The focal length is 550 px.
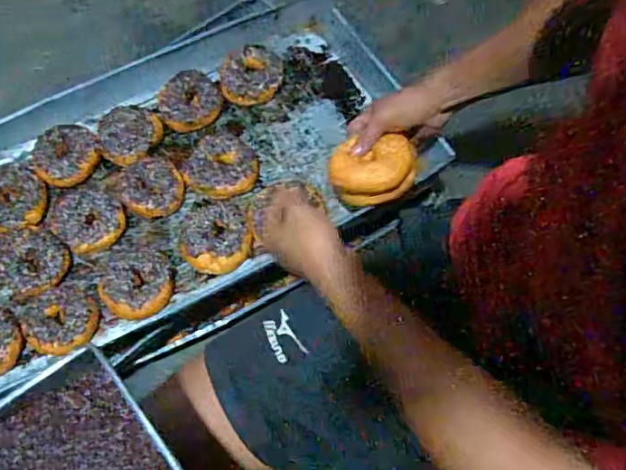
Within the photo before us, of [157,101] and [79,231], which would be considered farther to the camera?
[157,101]

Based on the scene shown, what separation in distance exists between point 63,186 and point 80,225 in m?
0.075

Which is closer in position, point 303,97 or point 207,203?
point 207,203

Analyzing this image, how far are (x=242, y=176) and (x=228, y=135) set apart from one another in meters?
0.077

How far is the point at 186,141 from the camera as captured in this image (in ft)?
2.640

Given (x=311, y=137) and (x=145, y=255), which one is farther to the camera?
(x=311, y=137)

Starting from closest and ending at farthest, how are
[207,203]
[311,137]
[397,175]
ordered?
1. [397,175]
2. [207,203]
3. [311,137]

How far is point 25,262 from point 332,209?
1.439 ft

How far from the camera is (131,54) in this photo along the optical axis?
3.111ft

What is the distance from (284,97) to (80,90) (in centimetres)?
32.2

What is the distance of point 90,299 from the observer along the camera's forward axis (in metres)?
0.683

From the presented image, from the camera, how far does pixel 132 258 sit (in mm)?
710

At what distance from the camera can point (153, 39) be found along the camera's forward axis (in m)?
0.916

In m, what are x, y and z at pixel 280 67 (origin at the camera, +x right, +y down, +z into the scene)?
(-0.054, -0.268, 0.885)

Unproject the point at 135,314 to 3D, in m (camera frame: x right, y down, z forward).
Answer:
(-0.228, 0.103, 0.679)

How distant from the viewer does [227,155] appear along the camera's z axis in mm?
800

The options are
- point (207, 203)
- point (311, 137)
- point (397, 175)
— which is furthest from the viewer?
point (311, 137)

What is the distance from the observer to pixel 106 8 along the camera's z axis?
853 millimetres

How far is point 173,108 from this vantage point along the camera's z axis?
81.8cm

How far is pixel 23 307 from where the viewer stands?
671mm

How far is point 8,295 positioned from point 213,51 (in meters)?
0.491

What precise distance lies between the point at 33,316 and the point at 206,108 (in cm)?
39.8

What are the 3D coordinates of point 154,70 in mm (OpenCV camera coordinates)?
(-252, -266, 851)
